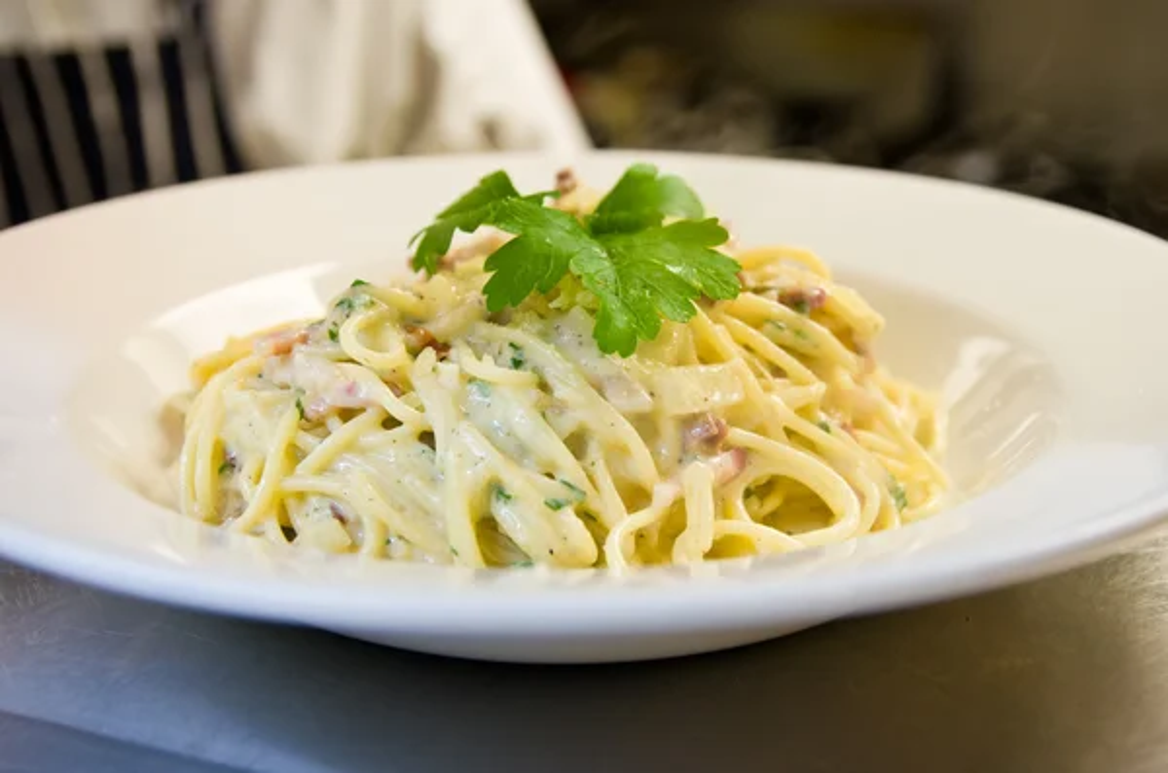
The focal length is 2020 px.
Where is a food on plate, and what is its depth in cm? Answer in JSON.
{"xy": [569, 398], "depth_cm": 37.7}
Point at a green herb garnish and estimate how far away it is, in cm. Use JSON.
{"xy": [598, 250], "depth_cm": 38.4}
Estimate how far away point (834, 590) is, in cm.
29.0
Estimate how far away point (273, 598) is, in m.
0.294
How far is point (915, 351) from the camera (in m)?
0.475
